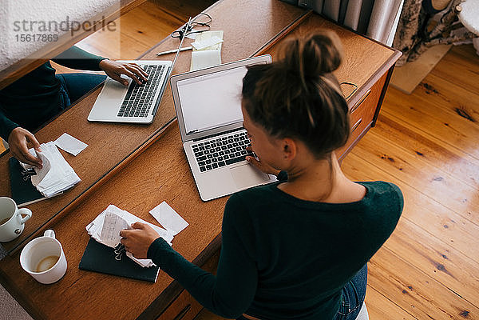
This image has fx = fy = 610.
As far as I can tell, the laptop at 216,127 is 178 centimetres from the camera.
The range from the camera to the black notebook at 113,266 is 154 centimetres.
The distance between the lens and the white coffee cup at 44,258 is 152 centimetres.
Of point 65,274 and the laptop keyboard at 222,151, the one sitting further away is the laptop keyboard at 222,151.
From the viewpoint of this photo, point 158,124 is 181 centimetres away.
Measured from the camera, point 215,153 is 175 centimetres away.
The vector from the laptop at 216,127 to the white coffee cup at 44,258 has a length of 60 centimetres.
